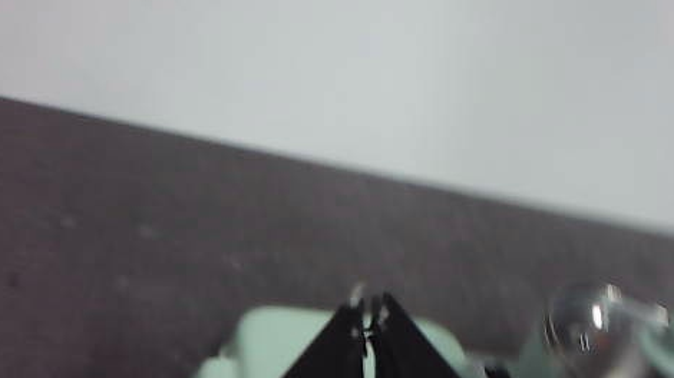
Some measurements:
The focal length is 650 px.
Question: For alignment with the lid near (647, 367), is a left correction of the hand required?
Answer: Nope

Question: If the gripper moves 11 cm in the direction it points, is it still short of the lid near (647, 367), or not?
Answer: Yep

